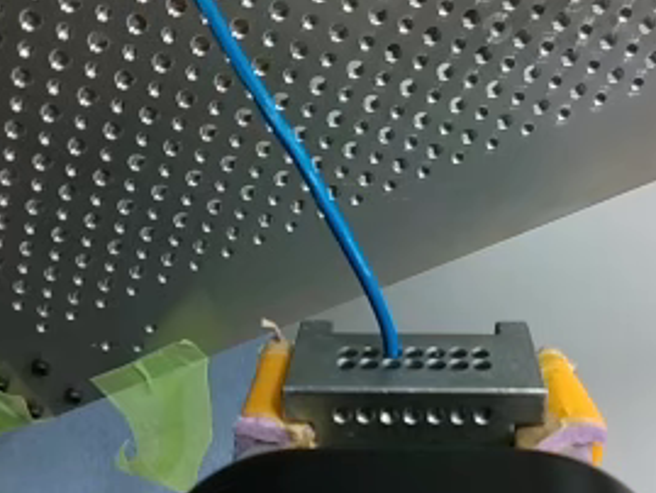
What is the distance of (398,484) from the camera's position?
8.2 cm

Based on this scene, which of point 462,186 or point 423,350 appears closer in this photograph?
point 423,350

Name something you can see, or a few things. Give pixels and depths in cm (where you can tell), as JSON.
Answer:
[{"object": "cable", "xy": [308, 164]}, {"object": "grey perforated connector", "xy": [410, 362], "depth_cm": 11.7}]

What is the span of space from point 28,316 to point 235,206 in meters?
0.142

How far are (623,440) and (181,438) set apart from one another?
50.4 centimetres

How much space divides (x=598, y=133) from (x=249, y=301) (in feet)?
0.736

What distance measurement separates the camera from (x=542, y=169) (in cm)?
40.2

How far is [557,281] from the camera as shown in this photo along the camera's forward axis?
844 millimetres

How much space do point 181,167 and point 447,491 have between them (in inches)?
12.91

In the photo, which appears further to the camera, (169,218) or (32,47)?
(169,218)

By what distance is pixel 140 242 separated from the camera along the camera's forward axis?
417 mm

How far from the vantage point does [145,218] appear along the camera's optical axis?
1.336 ft

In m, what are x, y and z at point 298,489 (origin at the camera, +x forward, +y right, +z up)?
(0.082, -0.003, -0.027)

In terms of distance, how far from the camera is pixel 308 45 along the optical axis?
351 millimetres

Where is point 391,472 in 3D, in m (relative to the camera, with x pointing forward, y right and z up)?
(0.084, 0.007, -0.026)

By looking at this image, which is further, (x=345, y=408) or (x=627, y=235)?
(x=627, y=235)

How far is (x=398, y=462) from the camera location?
8.5 cm

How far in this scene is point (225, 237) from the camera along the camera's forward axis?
0.418 meters
